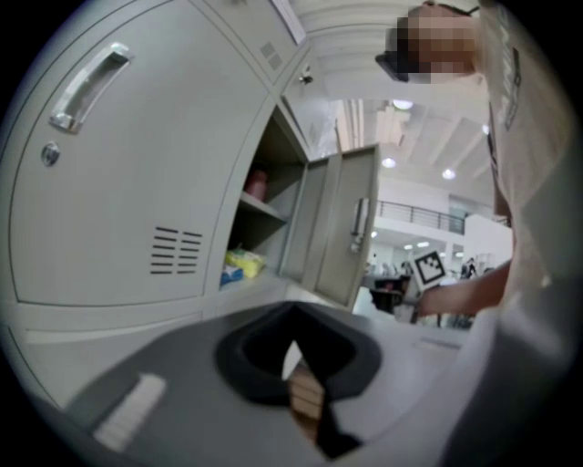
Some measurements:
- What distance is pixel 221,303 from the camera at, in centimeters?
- 23.2 cm
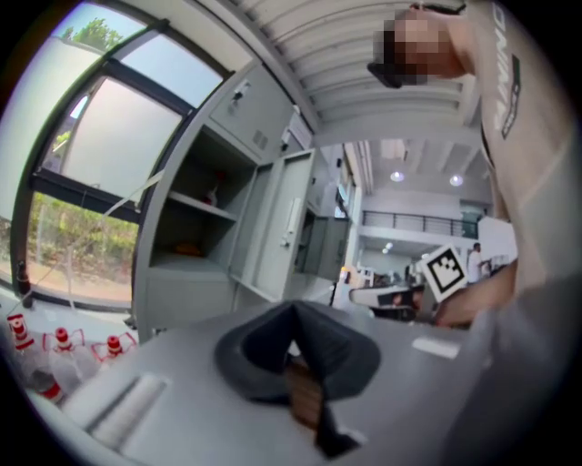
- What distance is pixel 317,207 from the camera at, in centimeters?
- 98.5 cm
